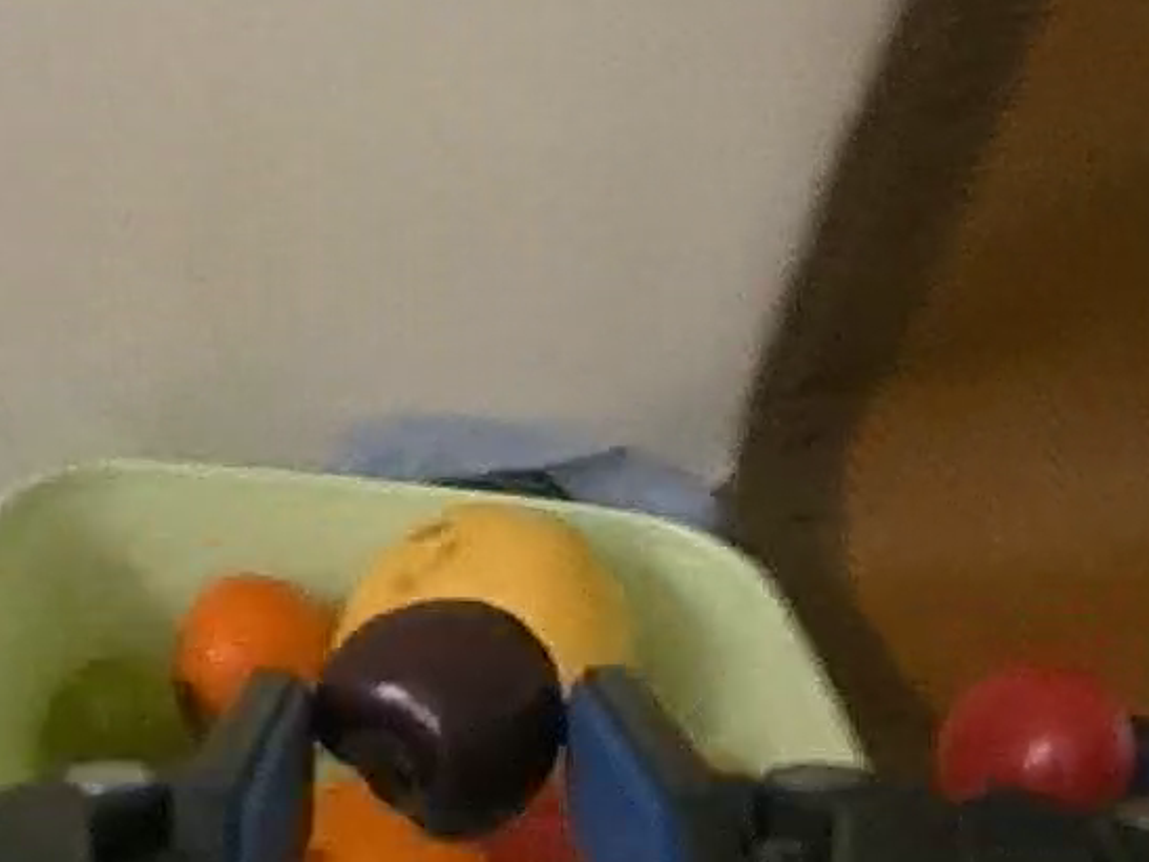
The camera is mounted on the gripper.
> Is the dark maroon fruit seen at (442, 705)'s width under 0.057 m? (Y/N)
Y.
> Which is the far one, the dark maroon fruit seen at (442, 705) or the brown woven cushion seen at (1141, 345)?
brown woven cushion
